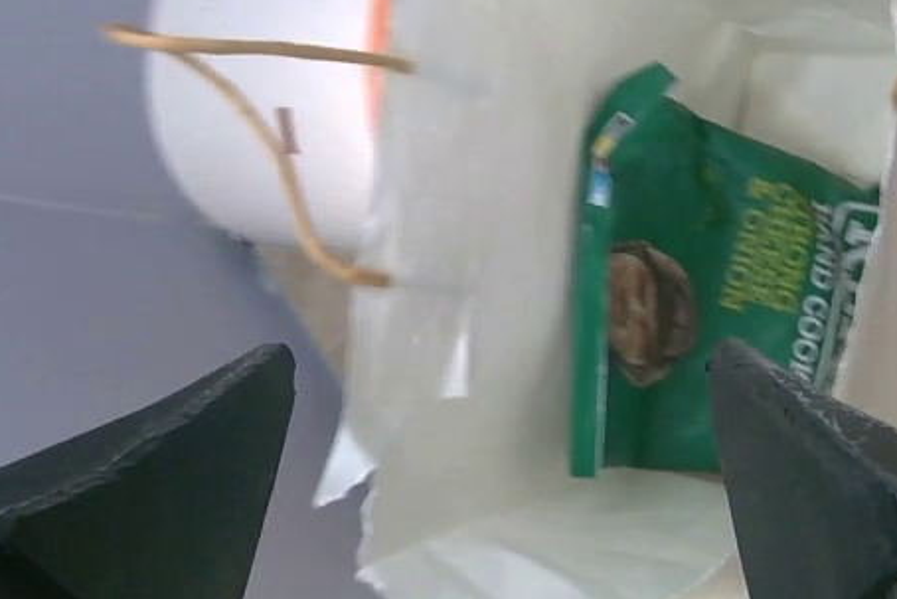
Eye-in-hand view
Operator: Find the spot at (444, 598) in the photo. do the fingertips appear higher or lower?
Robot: Higher
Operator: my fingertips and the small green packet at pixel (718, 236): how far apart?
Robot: Roughly 11.2 inches
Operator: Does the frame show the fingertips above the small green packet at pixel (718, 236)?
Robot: No
